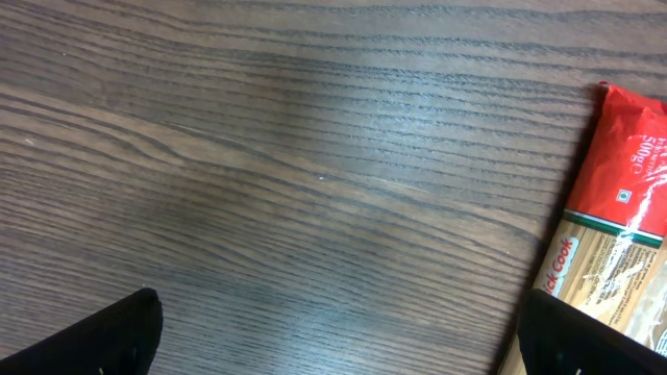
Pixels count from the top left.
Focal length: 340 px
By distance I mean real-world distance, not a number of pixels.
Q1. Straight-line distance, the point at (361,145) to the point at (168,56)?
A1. 10.4cm.

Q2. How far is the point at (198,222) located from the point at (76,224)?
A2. 6.3cm.

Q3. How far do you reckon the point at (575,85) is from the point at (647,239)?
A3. 8.1cm.

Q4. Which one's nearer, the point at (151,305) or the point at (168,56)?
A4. The point at (151,305).

